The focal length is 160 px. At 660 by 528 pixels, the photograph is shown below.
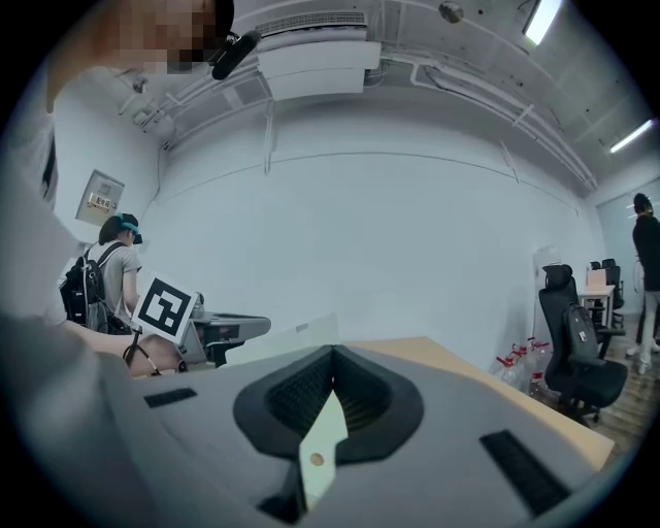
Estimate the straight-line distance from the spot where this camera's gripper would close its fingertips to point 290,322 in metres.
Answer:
0.979

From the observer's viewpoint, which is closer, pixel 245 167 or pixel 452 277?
pixel 452 277

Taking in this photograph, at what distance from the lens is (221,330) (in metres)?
0.180

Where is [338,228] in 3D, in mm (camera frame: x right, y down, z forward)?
(39, -261, 1035)

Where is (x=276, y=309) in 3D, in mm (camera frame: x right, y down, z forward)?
(-381, 293, 1005)

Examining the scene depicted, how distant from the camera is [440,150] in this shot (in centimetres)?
106.3

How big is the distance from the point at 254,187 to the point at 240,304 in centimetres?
94.0

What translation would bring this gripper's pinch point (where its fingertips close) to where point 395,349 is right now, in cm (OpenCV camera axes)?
(34.7, 39.5, 65.2)

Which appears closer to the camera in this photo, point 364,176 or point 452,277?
point 452,277

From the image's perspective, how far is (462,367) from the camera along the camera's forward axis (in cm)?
45.4

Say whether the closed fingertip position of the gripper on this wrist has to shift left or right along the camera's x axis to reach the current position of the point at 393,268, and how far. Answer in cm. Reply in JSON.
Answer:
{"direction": "right", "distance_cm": 40.2}

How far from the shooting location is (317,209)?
3.481ft

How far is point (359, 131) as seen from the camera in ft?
3.728

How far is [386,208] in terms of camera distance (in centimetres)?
102.9

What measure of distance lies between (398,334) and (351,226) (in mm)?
783

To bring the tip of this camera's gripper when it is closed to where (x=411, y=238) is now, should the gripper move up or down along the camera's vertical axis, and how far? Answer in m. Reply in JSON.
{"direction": "up", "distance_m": 0.246}

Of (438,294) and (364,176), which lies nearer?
(438,294)

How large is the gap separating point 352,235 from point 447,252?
69.5cm

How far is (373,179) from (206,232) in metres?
1.443

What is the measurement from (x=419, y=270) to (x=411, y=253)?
0.418ft

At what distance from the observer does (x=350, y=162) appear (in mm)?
1089

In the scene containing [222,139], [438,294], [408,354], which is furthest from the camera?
[222,139]

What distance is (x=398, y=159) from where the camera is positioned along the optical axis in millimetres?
1070

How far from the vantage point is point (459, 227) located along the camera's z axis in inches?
38.49

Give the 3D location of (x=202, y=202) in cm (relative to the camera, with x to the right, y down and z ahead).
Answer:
(-123.2, -60.9, 115.9)

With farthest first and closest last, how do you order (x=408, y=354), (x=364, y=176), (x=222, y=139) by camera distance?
(x=222, y=139) > (x=364, y=176) > (x=408, y=354)

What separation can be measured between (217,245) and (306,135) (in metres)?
1.252
